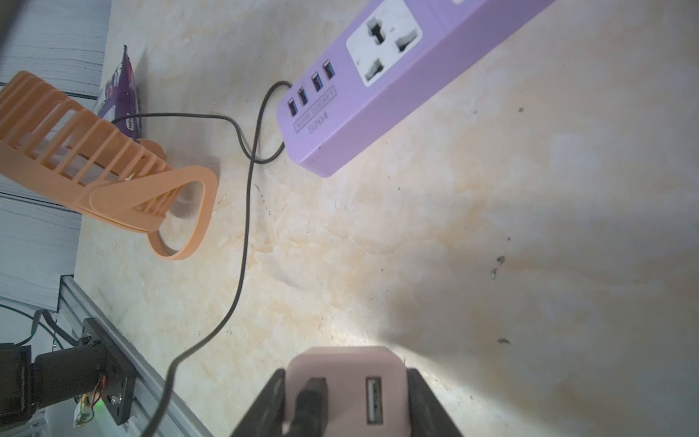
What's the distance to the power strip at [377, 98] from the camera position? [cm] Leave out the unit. 12.2
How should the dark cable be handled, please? Move it gently, without pulling hard on it or pinching it.
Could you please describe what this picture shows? A wrist or gripper camera looks down on a cream, marbled surface with a power strip, a dark cable, an orange slatted plastic item and a pale pink object between the dark gripper fingers.
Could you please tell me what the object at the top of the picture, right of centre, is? A purple power strip.
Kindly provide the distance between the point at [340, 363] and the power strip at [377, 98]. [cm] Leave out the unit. 11.1
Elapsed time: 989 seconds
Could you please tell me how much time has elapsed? The elapsed time is 989 seconds.
